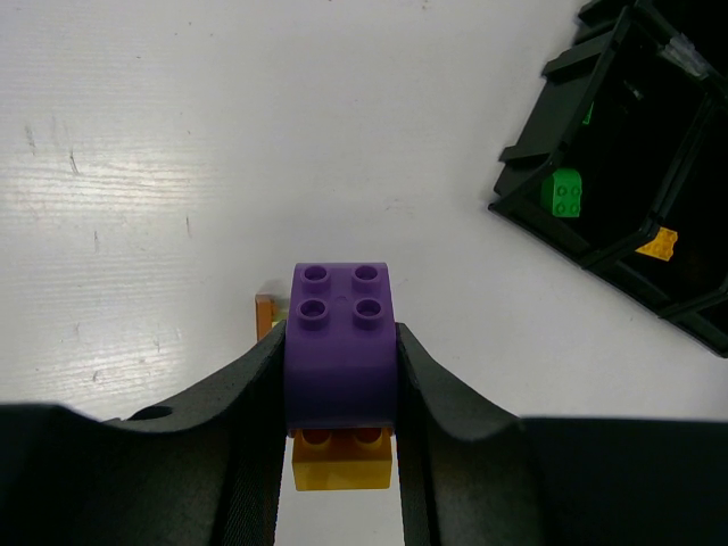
### Order the surface at column 662, row 457 and the surface at column 316, row 397 by distance to the camera: which is closest?
surface at column 662, row 457

### Order the surface at column 413, row 521 and the surface at column 609, row 17 by distance to the camera: which is closest?
surface at column 413, row 521

### Quick one: depth of the surface at column 364, row 55? Give it in mm.
362

